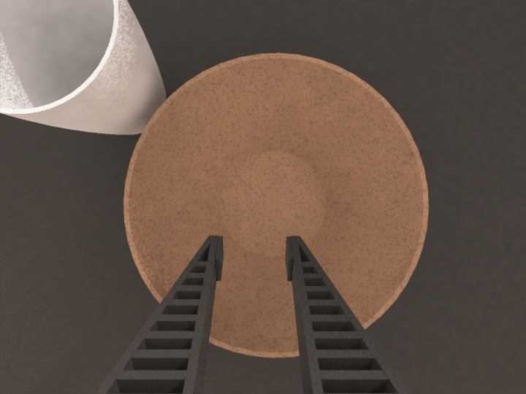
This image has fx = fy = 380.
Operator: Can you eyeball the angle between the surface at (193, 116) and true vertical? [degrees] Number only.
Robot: 35
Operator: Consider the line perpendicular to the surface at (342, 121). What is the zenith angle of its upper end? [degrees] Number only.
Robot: 53
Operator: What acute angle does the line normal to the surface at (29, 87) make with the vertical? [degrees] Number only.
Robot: 84
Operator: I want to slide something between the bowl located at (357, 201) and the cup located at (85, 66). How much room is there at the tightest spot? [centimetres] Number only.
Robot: 0.9
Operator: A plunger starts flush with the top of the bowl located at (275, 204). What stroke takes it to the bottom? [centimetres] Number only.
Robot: 5.7
